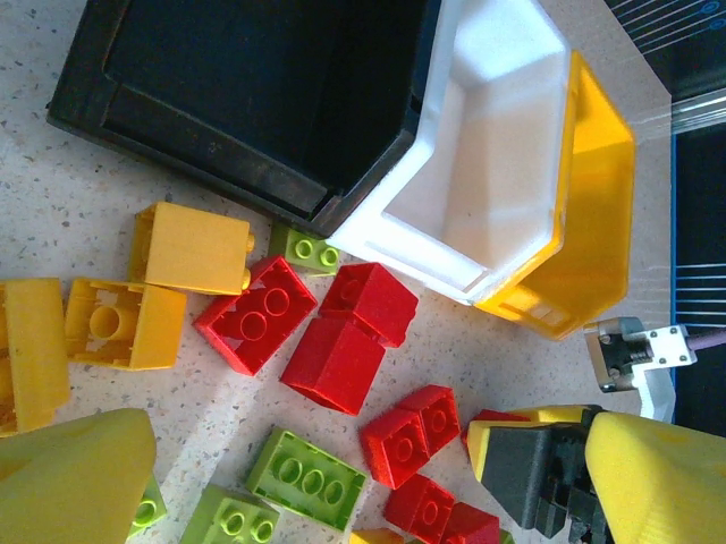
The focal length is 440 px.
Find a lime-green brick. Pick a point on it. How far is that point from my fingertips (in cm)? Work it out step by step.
Where the fingertips would meet: pixel (368, 433), depth: about 9.3 cm
Lime-green brick: pixel (306, 252), depth: about 21.9 cm
Forward = object depth - fingertip depth = 21.9 - 9.3 = 12.6 cm
Right of the fingertips: about -2.9 cm
Down from the fingertips: about -4.4 cm
Straight-line distance = sqrt(forward^2 + right^2 + down^2) = sqrt(12.6^2 + (-2.9)^2 + (-4.4)^2) = 13.7 cm
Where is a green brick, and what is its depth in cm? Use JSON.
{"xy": [298, 476], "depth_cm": 21.8}
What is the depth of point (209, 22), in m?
0.211
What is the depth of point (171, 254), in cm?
16.7
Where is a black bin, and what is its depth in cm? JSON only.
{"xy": [284, 102], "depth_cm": 23.4}
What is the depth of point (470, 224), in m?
0.299
